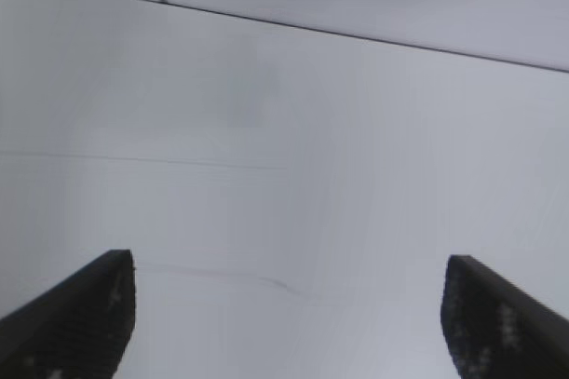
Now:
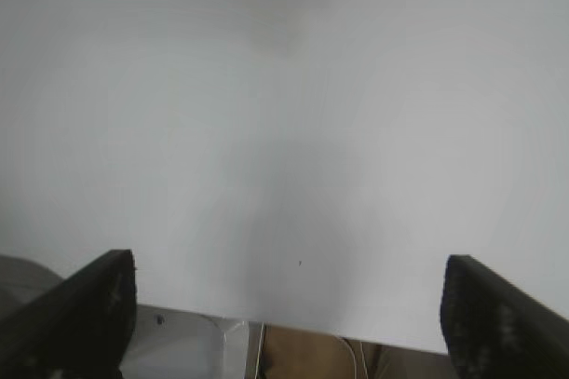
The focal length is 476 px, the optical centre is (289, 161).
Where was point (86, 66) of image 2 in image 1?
out of view
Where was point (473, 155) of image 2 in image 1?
out of view
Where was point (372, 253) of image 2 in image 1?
out of view
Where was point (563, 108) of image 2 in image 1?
out of view
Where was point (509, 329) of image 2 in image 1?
on the gripper
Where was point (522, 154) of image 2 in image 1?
out of view
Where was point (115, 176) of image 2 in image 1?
out of view
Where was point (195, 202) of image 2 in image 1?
out of view
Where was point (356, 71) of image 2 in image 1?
out of view
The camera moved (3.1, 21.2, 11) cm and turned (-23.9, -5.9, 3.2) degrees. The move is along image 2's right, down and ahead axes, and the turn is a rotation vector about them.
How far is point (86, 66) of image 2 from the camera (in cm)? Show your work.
Match in image 1: out of view, so can't triangulate
Depth ≈ 28.7 cm
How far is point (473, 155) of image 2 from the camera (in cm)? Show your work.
Match in image 1: out of view, so can't triangulate
Depth ≈ 28.1 cm
